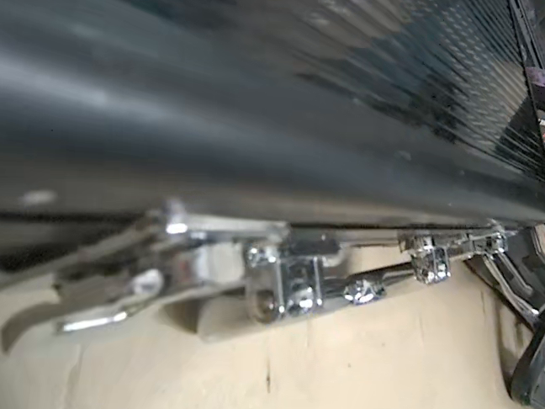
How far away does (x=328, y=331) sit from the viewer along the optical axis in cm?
20.4

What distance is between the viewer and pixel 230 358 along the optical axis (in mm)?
161

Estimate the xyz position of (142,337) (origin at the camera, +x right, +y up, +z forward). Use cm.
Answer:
(-2.7, -2.6, 13.6)

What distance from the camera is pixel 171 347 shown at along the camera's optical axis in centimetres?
14.3

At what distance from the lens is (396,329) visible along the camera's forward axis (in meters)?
0.250

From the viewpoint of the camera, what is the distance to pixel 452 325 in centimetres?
30.9

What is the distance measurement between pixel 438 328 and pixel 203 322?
17.4cm

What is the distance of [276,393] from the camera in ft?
0.574

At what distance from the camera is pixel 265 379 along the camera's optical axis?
171mm

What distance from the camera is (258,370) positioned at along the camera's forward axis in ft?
0.558

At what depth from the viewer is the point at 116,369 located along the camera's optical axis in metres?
0.130

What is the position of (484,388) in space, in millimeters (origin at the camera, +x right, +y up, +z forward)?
(129, -103, 339)

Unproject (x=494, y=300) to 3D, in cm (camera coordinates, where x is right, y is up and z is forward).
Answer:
(15.9, -6.4, 39.1)
